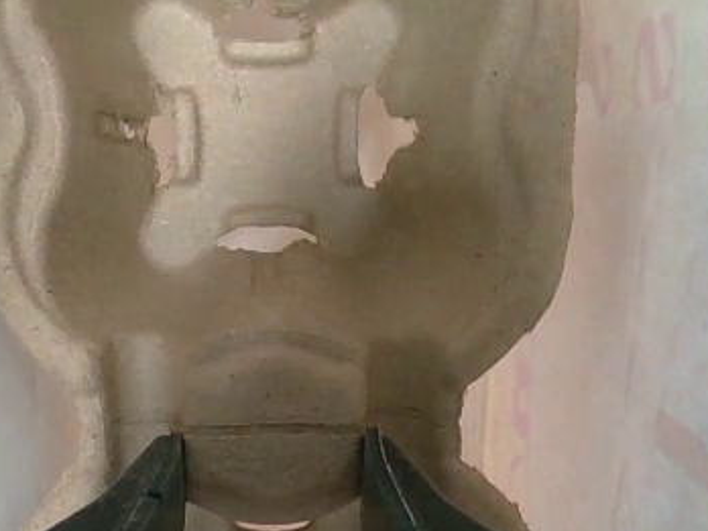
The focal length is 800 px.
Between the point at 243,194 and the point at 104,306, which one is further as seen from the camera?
the point at 243,194

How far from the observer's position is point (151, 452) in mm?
127

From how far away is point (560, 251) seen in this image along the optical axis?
150 mm

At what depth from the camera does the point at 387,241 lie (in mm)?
177

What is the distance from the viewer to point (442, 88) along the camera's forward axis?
0.163 meters

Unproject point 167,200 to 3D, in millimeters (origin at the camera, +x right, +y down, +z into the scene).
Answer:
(-41, -14, 173)

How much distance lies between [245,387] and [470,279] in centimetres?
4.8

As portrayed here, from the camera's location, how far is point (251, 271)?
0.172m

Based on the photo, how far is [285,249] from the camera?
17.9 cm

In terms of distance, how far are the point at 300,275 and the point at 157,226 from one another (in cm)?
3.3

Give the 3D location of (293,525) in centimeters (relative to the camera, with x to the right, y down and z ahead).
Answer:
(-1.2, 5.3, 15.7)

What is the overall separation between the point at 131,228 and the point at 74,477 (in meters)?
0.054

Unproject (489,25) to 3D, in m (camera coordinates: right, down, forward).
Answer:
(0.024, -0.043, 0.152)

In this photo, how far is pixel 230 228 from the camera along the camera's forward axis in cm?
17.6

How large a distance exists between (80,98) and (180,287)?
42mm

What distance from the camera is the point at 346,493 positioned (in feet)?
0.484

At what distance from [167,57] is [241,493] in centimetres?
9.1

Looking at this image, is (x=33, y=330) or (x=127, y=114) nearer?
(x=33, y=330)

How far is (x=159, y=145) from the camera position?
17.4 cm

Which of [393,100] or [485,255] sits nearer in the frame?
[485,255]

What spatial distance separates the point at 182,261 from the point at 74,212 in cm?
3.0
